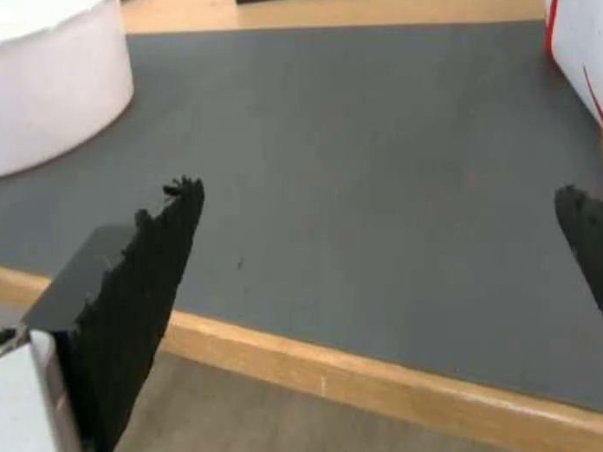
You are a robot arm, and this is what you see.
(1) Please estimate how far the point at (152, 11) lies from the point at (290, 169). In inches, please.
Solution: I get 23.0 inches.
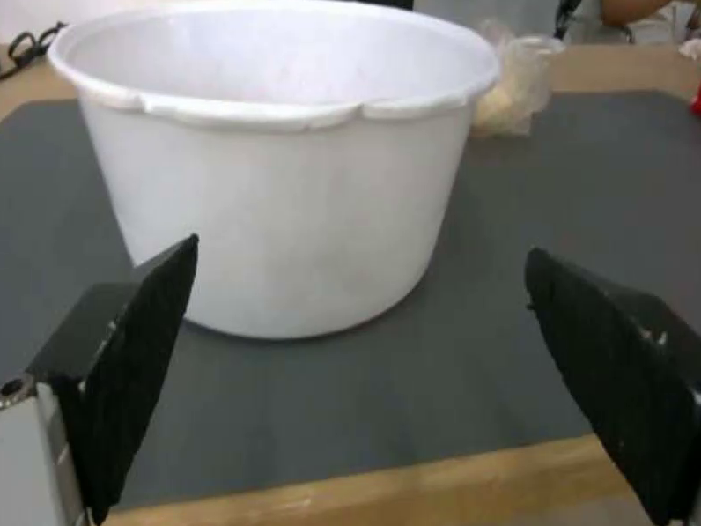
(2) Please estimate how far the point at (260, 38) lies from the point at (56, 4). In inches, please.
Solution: I get 20.4 inches.
